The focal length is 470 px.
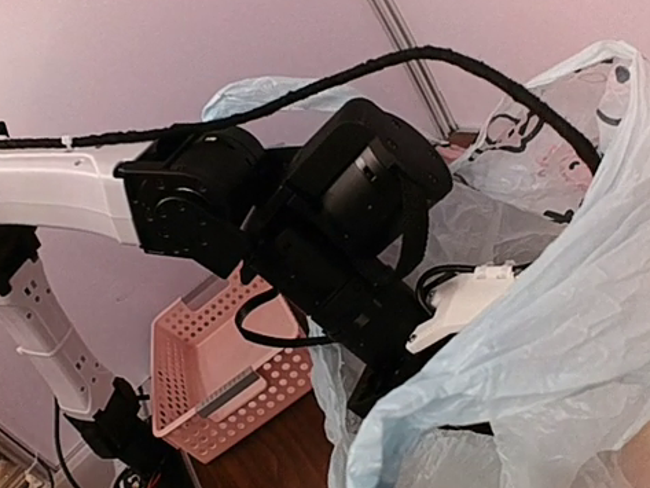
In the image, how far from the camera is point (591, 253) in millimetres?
110

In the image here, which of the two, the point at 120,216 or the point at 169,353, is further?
the point at 169,353

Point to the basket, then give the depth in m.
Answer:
(220, 359), 0.673 m

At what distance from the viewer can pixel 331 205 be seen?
0.777ft

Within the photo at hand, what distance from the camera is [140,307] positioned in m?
0.72

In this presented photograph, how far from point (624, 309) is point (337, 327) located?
7.14 inches

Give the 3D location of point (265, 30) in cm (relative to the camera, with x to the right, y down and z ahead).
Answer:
(-10.2, -35.5, 72.2)

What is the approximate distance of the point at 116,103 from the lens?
2.097ft

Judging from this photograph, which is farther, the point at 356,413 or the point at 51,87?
the point at 51,87

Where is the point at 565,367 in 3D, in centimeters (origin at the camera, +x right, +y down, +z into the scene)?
(6.4, 3.3, 11.0)

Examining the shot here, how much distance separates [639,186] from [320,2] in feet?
2.53

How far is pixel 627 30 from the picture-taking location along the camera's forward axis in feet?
1.52

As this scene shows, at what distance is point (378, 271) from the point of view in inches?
10.34

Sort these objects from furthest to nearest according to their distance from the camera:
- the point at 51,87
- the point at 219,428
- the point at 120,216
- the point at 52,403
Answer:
1. the point at 52,403
2. the point at 51,87
3. the point at 219,428
4. the point at 120,216

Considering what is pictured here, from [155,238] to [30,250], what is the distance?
0.21 m

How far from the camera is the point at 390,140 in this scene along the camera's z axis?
0.724 ft

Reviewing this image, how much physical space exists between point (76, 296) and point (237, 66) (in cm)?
44.4

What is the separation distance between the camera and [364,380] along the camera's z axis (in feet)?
0.95
